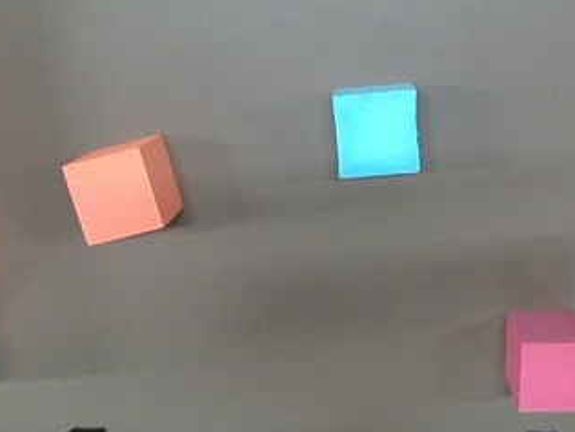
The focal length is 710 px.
<question>Assuming x increases rightward, does the orange cube seen at <126, 195> have a larger x-coordinate than the image's centre pixel? Format: JSON</question>
<answer>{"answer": "no"}</answer>
<question>For someone behind the camera facing the same way, is the orange cube seen at <126, 195> on their left-hand side? Format: JSON</question>
<answer>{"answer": "yes"}</answer>
